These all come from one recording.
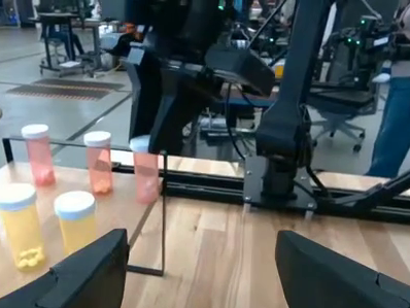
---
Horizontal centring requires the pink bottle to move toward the right.
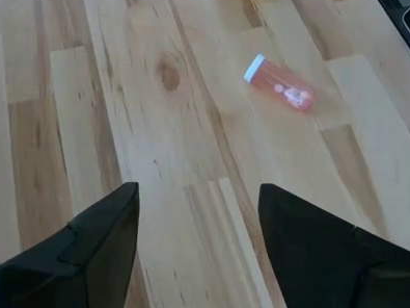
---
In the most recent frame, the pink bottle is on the right.
